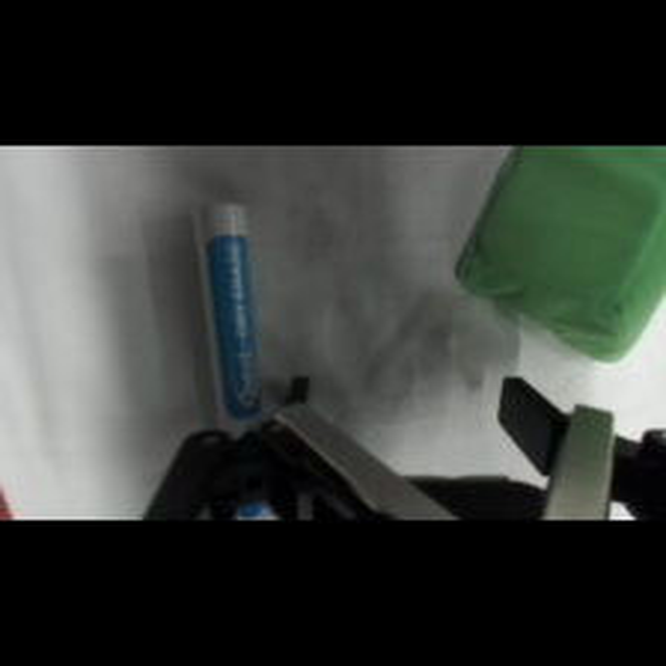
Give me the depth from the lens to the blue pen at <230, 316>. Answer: 13.7 centimeters
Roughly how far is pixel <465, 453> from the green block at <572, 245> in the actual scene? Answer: 10.9 centimeters
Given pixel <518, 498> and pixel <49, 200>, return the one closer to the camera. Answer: Pixel <518, 498>
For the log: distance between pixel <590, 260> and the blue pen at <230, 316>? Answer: 14.3 centimeters
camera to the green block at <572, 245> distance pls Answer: 14.7 centimeters
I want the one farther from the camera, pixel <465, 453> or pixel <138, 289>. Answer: Pixel <465, 453>
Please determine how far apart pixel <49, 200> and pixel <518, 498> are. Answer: 17.5 centimeters
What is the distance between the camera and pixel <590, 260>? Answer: 14.3 centimeters
